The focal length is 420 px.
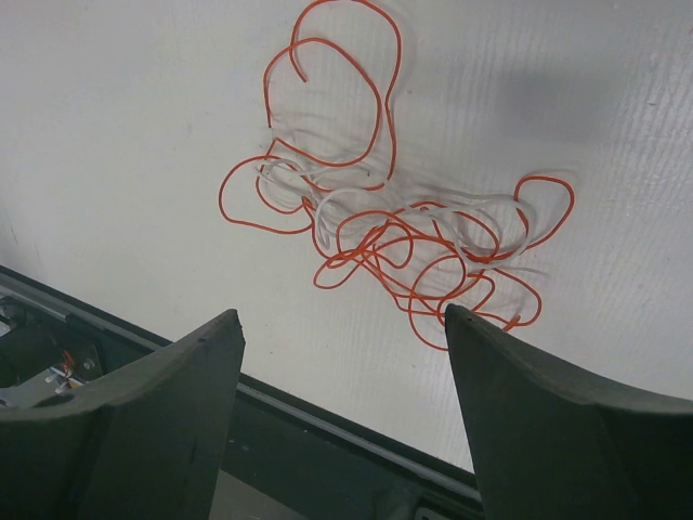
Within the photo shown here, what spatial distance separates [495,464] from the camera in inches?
4.02

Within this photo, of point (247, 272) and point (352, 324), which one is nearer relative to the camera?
point (352, 324)

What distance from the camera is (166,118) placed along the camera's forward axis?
0.322m

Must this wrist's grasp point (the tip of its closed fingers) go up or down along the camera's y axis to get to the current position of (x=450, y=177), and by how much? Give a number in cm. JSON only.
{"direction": "up", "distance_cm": 6.9}

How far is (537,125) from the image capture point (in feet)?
0.701

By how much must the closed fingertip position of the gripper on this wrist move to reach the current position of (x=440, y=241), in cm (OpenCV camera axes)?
(5.8, -3.3, 10.9)

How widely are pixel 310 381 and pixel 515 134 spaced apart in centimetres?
25.8

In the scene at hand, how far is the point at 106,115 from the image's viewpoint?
0.351 meters

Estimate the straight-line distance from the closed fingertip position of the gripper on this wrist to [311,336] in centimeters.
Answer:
20.3

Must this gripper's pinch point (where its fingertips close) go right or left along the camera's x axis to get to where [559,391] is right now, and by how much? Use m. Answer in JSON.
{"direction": "right", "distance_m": 0.039}

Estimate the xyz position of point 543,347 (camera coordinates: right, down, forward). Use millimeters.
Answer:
(121, 50, 260)

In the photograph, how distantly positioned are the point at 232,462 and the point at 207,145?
35.4 cm

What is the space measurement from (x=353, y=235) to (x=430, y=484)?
0.230 metres

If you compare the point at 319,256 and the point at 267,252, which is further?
the point at 267,252

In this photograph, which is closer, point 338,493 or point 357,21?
point 357,21

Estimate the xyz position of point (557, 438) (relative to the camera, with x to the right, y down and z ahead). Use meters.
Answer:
(0.036, 0.029, 0.072)

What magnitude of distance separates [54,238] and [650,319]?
21.73 inches

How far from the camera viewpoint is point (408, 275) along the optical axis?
281 mm

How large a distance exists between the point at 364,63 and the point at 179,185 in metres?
0.188

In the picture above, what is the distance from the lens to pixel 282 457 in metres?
0.430

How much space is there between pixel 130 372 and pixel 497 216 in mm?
206

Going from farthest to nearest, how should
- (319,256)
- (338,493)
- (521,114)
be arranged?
(338,493) > (319,256) > (521,114)

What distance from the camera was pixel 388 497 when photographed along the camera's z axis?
38.2cm

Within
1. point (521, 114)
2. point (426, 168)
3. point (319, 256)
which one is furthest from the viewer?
point (319, 256)

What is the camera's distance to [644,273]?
218mm

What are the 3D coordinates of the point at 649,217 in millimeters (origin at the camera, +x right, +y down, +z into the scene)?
(150, -24, 208)

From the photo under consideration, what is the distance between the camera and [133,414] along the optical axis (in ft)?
0.241
